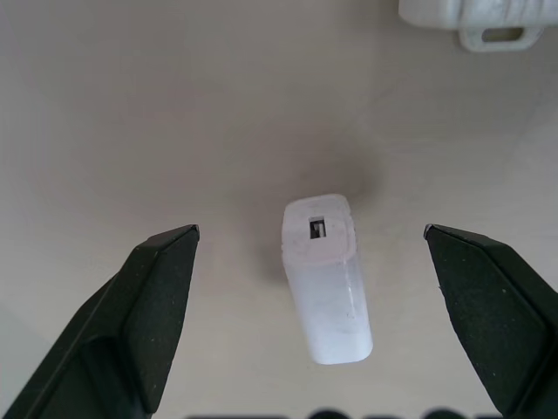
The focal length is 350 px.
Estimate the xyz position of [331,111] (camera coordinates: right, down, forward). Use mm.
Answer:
(16, -30, 105)

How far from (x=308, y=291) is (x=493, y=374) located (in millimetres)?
50

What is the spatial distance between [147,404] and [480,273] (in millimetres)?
74

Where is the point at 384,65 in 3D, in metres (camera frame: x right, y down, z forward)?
(0.030, -0.041, 0.096)

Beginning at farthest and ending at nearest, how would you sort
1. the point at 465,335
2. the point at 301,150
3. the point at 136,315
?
the point at 301,150 → the point at 465,335 → the point at 136,315

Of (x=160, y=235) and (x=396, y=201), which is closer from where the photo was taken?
(x=160, y=235)

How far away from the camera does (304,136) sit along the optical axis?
4.31 inches

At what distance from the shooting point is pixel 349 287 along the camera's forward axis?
0.336 ft

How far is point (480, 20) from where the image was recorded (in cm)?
7.7

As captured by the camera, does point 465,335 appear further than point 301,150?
No

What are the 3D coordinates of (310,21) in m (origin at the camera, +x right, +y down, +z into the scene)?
(0.008, -0.051, 0.092)

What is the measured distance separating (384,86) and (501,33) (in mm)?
31

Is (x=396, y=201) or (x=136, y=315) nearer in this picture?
(x=136, y=315)

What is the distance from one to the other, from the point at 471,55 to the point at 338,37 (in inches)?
1.42

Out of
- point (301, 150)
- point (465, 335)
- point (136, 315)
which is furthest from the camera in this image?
point (301, 150)

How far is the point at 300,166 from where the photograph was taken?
0.115 metres

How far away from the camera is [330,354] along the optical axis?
4.66 inches

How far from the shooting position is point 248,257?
130mm

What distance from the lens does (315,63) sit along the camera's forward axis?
0.098 m

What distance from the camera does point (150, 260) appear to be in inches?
2.83

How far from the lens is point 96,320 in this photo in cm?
6.0

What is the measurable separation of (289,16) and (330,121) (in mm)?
32

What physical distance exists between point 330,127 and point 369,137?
0.013 metres
